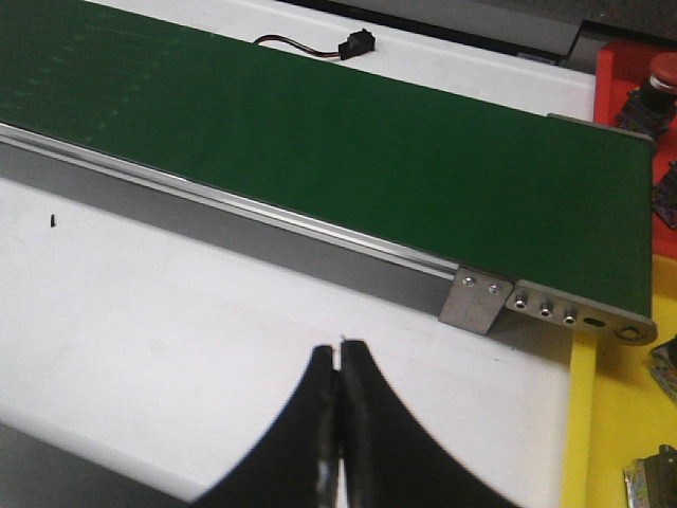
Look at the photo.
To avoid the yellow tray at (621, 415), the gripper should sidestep left.
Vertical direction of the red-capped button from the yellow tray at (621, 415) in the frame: up
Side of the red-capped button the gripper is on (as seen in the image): left
